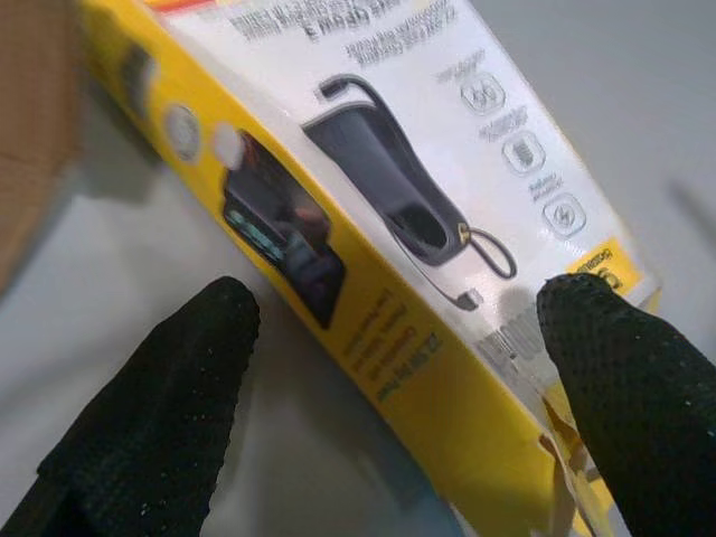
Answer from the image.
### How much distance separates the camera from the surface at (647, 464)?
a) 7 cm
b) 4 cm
a

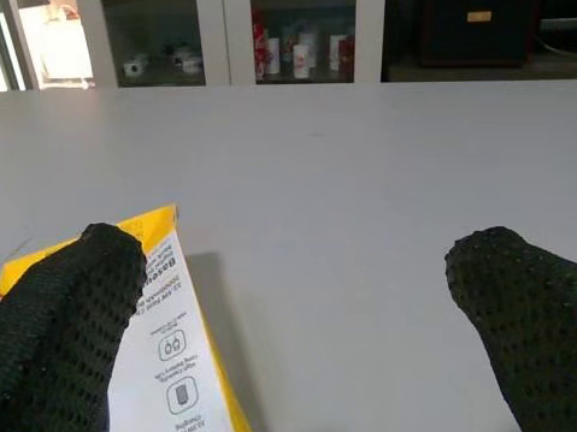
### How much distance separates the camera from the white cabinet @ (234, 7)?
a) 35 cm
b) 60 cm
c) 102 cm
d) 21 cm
c

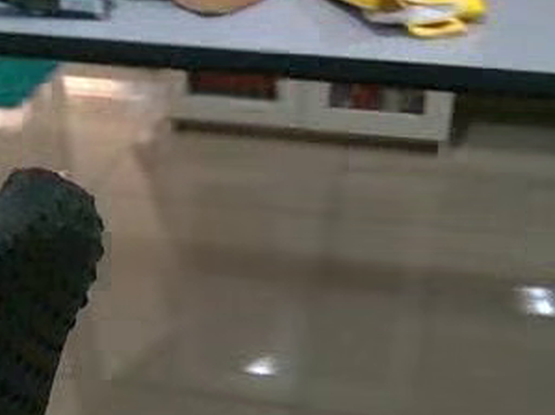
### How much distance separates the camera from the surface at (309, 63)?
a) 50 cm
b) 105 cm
a

